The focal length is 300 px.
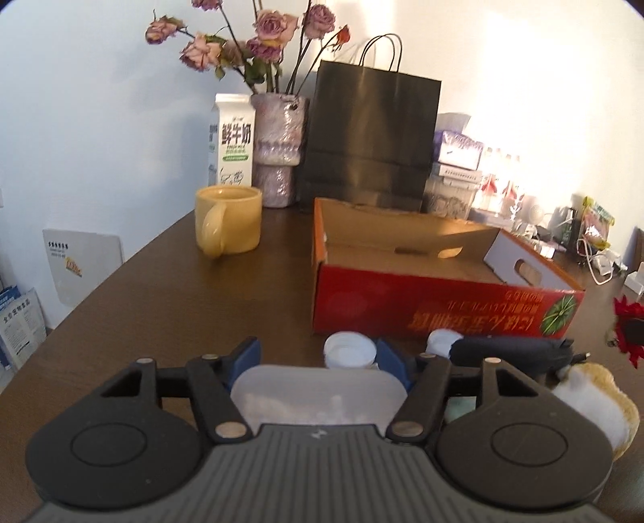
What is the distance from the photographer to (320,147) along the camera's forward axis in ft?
1.873

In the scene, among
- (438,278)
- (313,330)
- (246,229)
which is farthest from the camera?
(246,229)

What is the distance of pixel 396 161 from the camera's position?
1.879ft

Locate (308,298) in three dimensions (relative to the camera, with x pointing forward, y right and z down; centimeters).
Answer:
(32.3, -1.2, 3.3)

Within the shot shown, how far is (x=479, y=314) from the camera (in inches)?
10.15

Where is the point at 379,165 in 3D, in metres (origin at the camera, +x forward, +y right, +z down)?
(0.580, 0.122, -0.209)

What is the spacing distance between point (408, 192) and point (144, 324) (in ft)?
1.770

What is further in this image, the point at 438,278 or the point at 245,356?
the point at 438,278

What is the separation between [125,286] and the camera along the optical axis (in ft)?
0.963

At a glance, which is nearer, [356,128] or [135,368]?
[135,368]

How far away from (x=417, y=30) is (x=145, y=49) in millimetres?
707

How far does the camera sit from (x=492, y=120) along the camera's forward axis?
0.615 m

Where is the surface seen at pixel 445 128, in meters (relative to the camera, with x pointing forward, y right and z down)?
(0.575, 0.280, -0.310)

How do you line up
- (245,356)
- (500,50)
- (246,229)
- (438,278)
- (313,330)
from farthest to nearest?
(500,50), (246,229), (313,330), (438,278), (245,356)

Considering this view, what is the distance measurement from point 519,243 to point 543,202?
483mm

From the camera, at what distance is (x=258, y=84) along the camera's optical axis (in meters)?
0.505

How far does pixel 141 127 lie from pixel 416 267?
0.758 meters

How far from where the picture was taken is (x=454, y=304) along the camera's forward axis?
0.251m

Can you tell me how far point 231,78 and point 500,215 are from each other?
0.725m

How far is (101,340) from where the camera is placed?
8.35 inches

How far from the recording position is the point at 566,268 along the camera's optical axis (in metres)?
0.552

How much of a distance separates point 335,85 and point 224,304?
476 mm

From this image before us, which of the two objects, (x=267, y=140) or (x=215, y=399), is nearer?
(x=215, y=399)
